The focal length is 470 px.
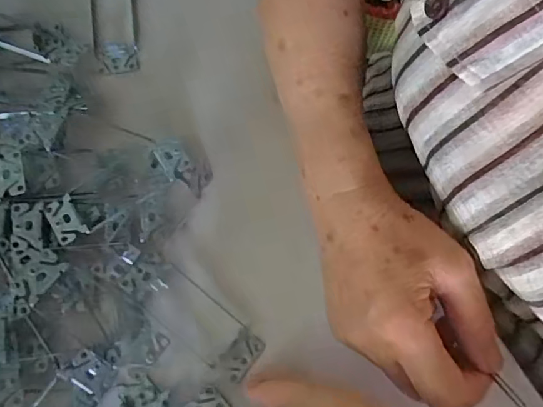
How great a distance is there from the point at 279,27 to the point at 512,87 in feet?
0.536

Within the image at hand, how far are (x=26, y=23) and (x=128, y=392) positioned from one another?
0.312 meters

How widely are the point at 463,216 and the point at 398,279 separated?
0.050 m

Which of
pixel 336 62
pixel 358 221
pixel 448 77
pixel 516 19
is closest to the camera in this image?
pixel 516 19

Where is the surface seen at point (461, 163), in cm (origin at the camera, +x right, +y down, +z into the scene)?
(9.8, -2.1, 24.4)

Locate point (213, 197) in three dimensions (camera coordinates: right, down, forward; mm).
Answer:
(-45, -5, 365)

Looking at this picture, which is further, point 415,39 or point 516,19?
point 415,39

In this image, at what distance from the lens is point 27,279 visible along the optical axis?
31.6cm

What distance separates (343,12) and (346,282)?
0.589ft

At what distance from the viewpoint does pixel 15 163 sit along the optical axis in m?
0.338

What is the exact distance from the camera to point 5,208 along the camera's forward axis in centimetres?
33.1

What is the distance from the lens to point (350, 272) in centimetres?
27.7

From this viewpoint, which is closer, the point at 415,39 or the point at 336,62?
the point at 415,39

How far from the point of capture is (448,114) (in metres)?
0.241

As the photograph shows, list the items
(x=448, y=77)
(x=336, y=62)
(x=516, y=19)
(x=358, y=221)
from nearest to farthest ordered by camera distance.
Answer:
(x=516, y=19) → (x=448, y=77) → (x=358, y=221) → (x=336, y=62)

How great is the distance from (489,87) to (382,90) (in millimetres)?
230

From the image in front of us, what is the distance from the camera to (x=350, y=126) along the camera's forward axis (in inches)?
11.75

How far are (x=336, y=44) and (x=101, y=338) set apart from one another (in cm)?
25.7

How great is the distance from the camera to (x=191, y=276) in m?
0.344

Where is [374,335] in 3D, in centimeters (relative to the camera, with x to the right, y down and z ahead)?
(5.6, 7.2, 26.2)

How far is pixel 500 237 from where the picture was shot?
23.6cm

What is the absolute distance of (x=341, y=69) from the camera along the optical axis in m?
0.307

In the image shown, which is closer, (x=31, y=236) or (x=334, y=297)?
(x=334, y=297)
